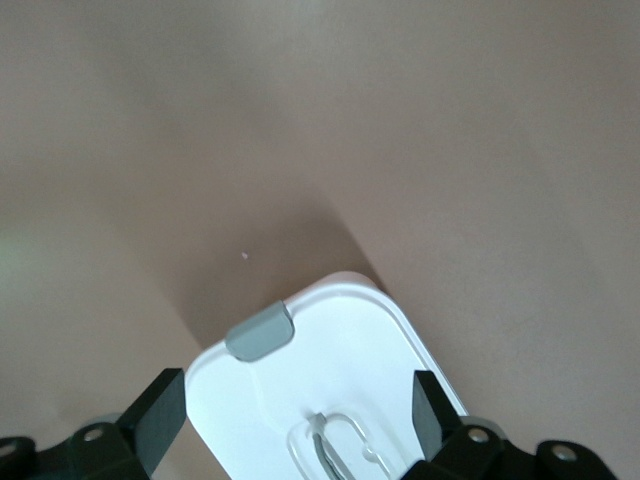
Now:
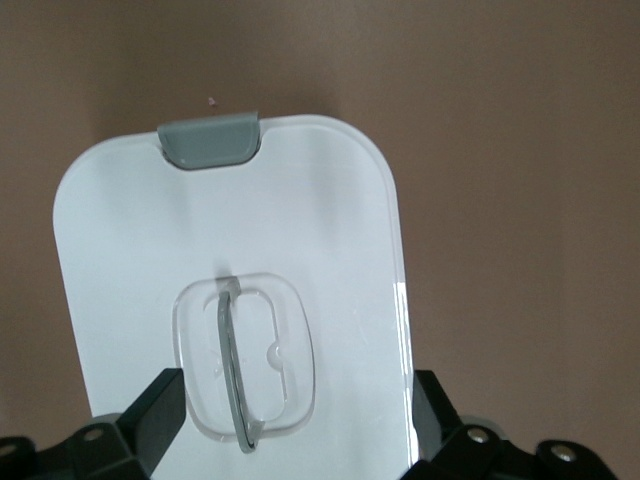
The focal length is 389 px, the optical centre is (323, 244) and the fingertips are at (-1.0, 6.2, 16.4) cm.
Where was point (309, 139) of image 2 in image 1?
[326, 309]
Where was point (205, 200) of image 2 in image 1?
[275, 375]
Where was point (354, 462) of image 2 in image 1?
out of view
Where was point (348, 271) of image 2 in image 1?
[394, 382]
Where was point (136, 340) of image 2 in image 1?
[273, 475]
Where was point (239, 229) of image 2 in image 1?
[306, 384]
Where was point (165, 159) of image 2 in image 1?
[238, 360]
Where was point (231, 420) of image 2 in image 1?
out of view
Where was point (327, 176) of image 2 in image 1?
[350, 328]
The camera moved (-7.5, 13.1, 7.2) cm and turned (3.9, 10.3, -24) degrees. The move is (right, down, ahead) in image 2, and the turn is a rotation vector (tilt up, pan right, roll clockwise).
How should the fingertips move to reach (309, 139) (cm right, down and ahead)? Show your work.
Match in image 1: (326, 309)
Lens distortion: small
With the camera's turn undone = (326, 309) rotated by (-3.9, -10.3, 24) degrees = (223, 318)
Disparity in y = 318 - 139 = 179 px
Pixels from centre = 318 - 244 = 74 px
Depth = (focal length · move down - pixels from centre · move ahead) / disparity = (389 · 13.1 - 74 · 7.2) / 179 = (5095.9 - 532.8) / 179 = 4563.1 / 179 = 25.5 cm
Right of the camera = (x - centre x) · depth / focal length = (309 - 323) · 25.5 / 389 = -0.9 cm
Down from the camera = (y - centre y) · depth / focal length = (139 - 244) · 25.5 / 389 = -6.9 cm
From the fingertips = (right, down, depth) - fingertips = (-0.9, -6.9, 25.5) - (-1.0, 6.2, 16.4) = (0.1, -13.1, 9.1) cm
Between the fingers? no
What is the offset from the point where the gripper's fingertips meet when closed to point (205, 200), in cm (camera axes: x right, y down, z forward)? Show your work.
Match in image 1: (275, 375)
Lens distortion: small
With the camera's turn undone = (275, 375) rotated by (-3.9, -10.3, 24) degrees = (142, 364)
Disparity in y = 364 - 200 = 164 px
Pixels from centre = 364 - 244 = 120 px
Depth = (focal length · move down - pixels from centre · move ahead) / disparity = (389 · 13.1 - 120 · 7.2) / 164 = (5095.9 - 864) / 164 = 4231.9 / 164 = 25.8 cm
Right of the camera = (x - centre x) · depth / focal length = (205 - 323) · 25.8 / 389 = -7.8 cm
Down from the camera = (y - centre y) · depth / focal length = (200 - 244) · 25.8 / 389 = -2.9 cm
From the fingertips = (right, down, depth) - fingertips = (-7.8, -2.9, 25.8) - (-1.0, 6.2, 16.4) = (-6.8, -9.1, 9.4) cm
Between the fingers? no
